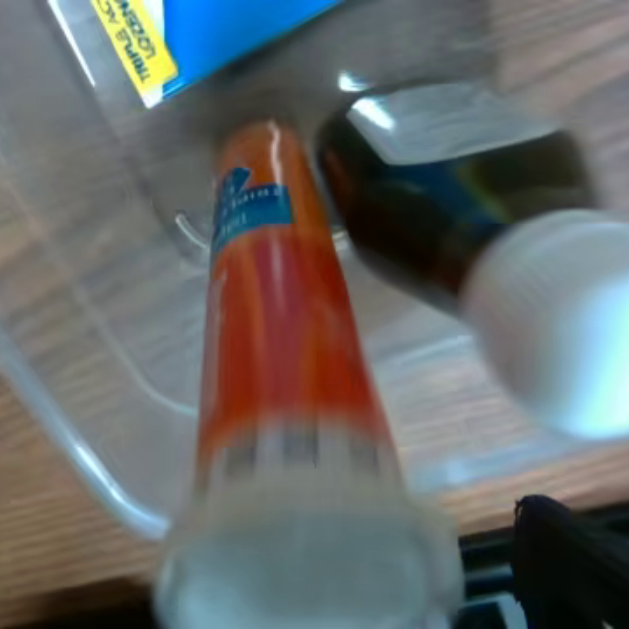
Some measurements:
Right now, the bottle located at (608,329) is six centimetres from the gripper tips.
To touch the container located at (34,177), the robot must shift its gripper six centimetres to the left, three centimetres up and eleven centimetres forward.
